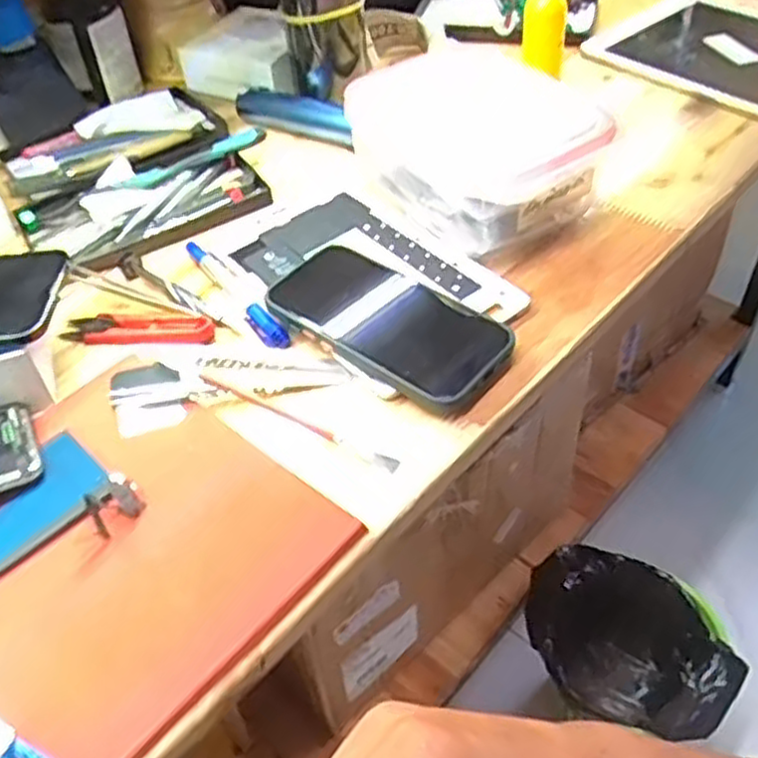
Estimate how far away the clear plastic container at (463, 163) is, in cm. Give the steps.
Edge pixels: (351, 129), (616, 129)
Real size parallel to the image plane ~ 18.8 cm
Size in pixels = 616 - 351 = 265 px
Focal length ~ 770 px
Depth = focal length * real size / size in pixels = 770 * 18.8 / 265 = 54.6 cm
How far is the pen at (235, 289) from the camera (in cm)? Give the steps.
Edge pixels: (192, 241), (284, 348)
Real size parallel to the image plane ~ 9.4 cm
Size in pixels = sqrt((284 - 192)**2 + (348 - 241)**2) = 141 px
Depth = focal length * real size / size in pixels = 770 * 9.4 / 141 = 51.3 cm
